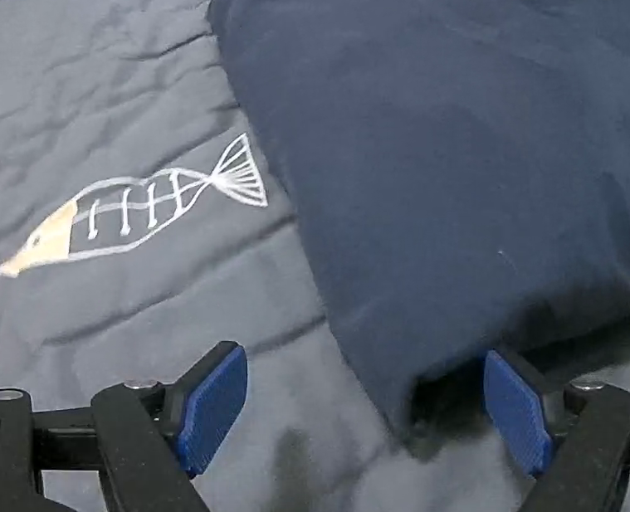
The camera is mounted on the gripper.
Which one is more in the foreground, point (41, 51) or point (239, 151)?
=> point (239, 151)
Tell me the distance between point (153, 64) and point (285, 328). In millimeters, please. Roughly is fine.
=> 245
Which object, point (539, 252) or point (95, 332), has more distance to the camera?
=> point (95, 332)
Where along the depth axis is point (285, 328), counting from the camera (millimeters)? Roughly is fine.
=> 223
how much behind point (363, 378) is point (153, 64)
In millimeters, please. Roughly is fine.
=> 199
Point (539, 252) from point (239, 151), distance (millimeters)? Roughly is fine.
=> 170
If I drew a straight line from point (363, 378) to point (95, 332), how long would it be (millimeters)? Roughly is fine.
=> 110
